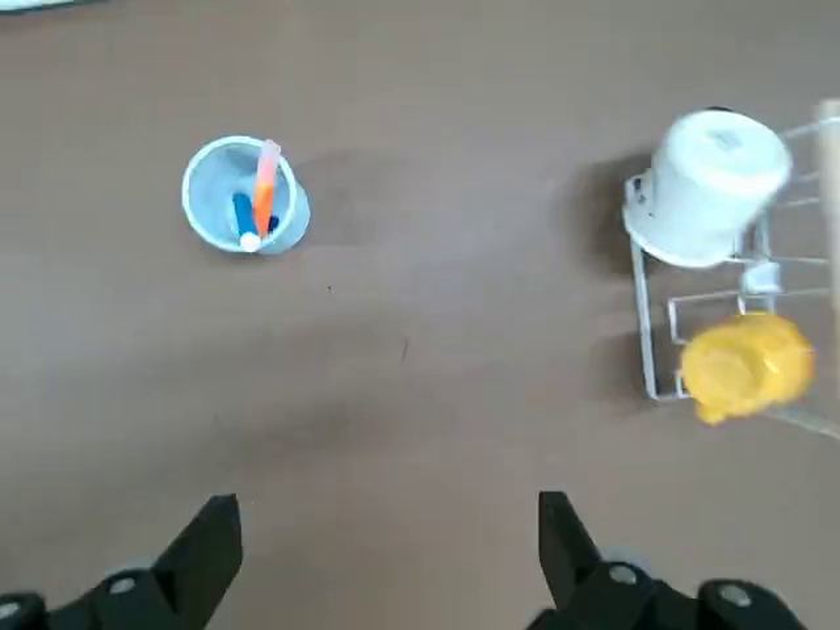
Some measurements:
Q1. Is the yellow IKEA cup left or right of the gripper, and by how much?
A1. right: 24.4cm

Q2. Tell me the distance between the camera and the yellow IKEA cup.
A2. ~36.4cm

